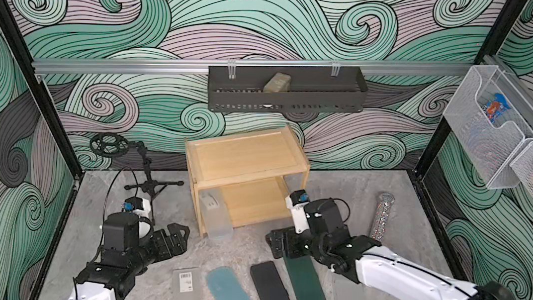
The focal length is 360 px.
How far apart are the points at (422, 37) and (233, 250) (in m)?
0.750
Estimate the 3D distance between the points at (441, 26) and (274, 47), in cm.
41.5
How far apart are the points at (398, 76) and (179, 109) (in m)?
0.638
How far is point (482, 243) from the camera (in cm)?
98.3
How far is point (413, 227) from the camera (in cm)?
109.6
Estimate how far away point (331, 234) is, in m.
0.687
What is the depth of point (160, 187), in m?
1.145
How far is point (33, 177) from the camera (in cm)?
102.4
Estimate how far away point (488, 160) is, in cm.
83.0
